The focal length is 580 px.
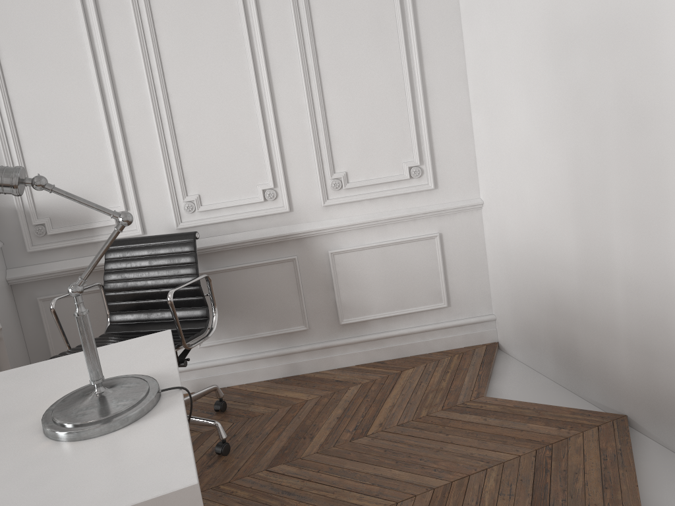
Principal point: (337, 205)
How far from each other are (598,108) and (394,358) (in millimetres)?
1679

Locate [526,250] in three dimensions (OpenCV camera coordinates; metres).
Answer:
(0.90, 0.21, 2.77)

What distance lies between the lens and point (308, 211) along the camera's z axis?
9.90 ft

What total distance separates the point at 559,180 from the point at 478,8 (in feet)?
3.01

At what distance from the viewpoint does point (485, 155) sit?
9.63 ft

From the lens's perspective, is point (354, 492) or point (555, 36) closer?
point (354, 492)

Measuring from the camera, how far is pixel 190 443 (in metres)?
1.21

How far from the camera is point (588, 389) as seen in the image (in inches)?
99.8

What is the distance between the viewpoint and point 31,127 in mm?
2866

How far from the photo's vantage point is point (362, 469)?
7.38 feet

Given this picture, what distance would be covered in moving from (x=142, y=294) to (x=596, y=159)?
79.8 inches

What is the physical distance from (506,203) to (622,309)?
2.54 ft

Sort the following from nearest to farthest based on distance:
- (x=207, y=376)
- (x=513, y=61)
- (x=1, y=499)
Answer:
1. (x=1, y=499)
2. (x=513, y=61)
3. (x=207, y=376)

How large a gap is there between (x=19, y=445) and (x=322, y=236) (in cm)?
189

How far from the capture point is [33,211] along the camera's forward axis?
292 centimetres

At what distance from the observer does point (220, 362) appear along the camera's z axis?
122 inches

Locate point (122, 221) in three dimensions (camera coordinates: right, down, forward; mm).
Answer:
(-499, 36, 1354)

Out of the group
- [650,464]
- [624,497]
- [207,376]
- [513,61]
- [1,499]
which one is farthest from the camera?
[207,376]

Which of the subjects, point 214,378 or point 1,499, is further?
point 214,378

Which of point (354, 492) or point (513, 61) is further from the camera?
point (513, 61)

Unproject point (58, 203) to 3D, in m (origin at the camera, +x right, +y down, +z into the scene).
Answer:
(-1.40, -0.01, 2.93)

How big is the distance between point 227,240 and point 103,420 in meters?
1.70

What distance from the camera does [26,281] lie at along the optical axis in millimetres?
2947
